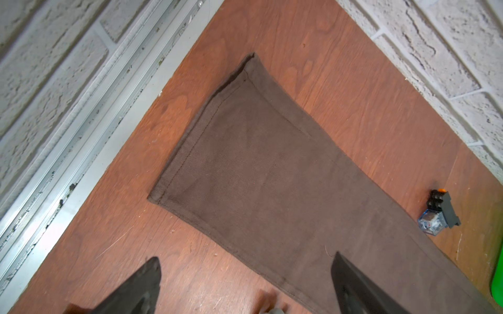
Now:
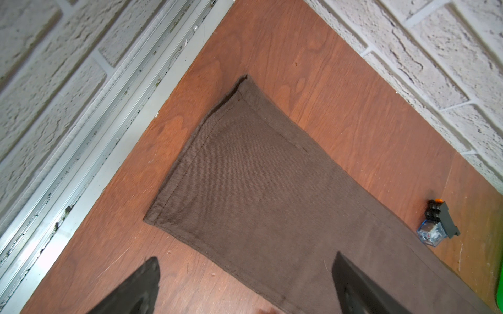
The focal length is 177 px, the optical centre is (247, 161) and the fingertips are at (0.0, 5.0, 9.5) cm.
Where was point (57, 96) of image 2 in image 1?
[59, 70]
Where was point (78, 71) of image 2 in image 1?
[79, 44]
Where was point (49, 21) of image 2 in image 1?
out of view
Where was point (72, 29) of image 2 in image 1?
out of view
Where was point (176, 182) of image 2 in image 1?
[180, 163]
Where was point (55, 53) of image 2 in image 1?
[56, 22]
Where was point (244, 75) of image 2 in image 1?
[251, 54]
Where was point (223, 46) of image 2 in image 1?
[229, 24]
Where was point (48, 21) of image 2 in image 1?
out of view
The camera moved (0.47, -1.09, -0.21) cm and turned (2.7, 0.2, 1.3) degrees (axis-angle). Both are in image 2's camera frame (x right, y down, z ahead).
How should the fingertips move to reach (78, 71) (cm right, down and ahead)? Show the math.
Same point in image 1: (79, 44)
Lens distortion: small, but non-square pixels can throw off triangulation
Estimated depth ≈ 19.5 cm
Right of the camera ≈ -18.8 cm
Down from the camera ≈ -9.4 cm
Offset = (right, down, depth) - fingertips = (-18.8, -9.4, 19.5) - (0.0, 5.0, 9.5) = (-18.8, -14.4, 10.0) cm
Between the fingers? no
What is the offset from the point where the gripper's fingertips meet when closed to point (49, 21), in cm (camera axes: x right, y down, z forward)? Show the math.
Same point in image 1: out of view, so can't triangulate
Estimated depth ≈ 14.8 cm
Right of the camera ≈ -16.6 cm
Down from the camera ≈ -11.1 cm
Offset = (right, down, depth) - fingertips = (-16.6, -11.1, 14.8) - (0.0, 5.0, 9.5) = (-16.6, -16.1, 5.3) cm
Between the fingers? no
